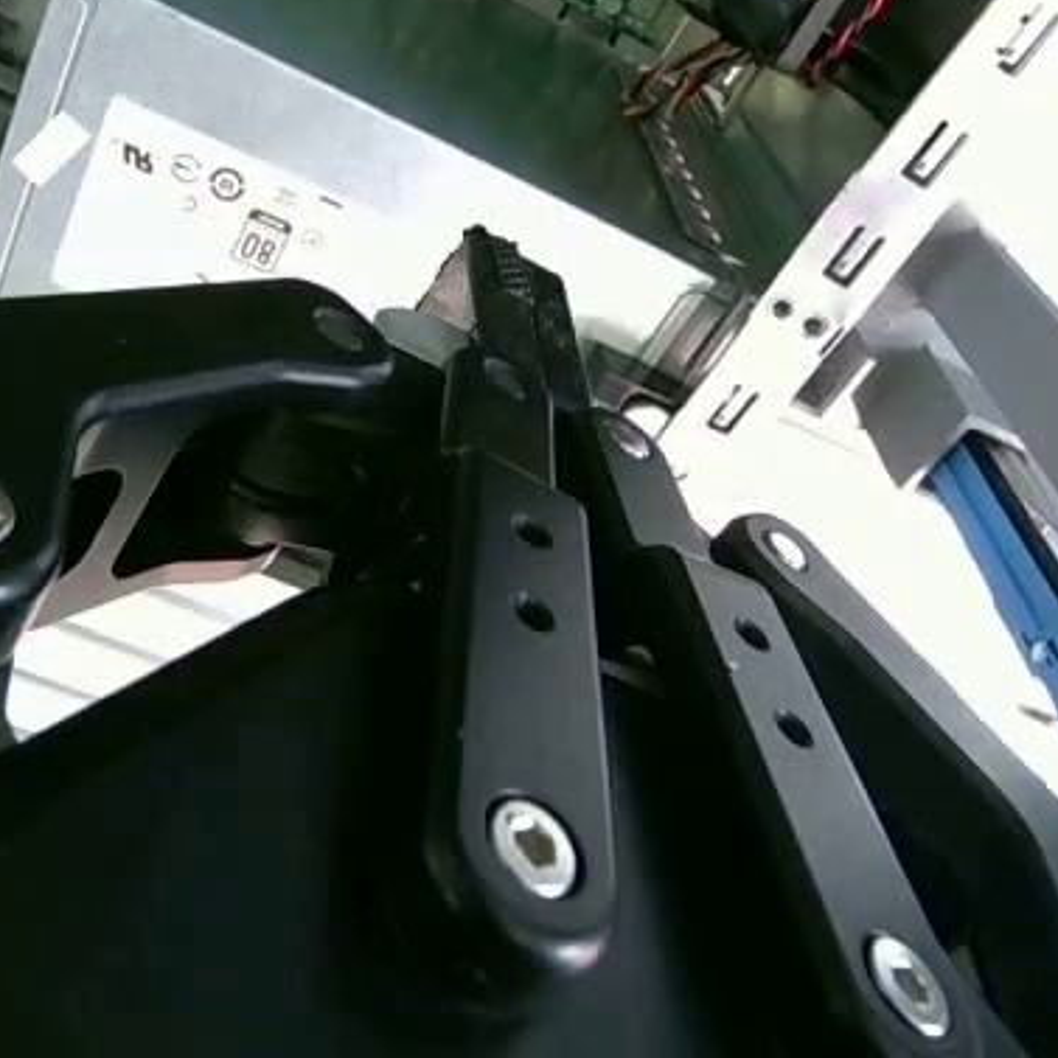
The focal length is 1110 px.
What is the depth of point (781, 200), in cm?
25.3
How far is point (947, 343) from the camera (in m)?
0.393
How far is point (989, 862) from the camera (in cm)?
8.5
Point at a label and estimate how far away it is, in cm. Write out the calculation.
Position in the image: (178, 209)
Endpoints: (79, 192), (370, 211)
Size in pixels = sqrt((370 - 79)**2 + (211 - 192)**2) = 292 px
Real size ~ 5.6 cm
Distance = focal length * real size / size in pixels = 1110 * 5.6 / 292 = 21.3 cm
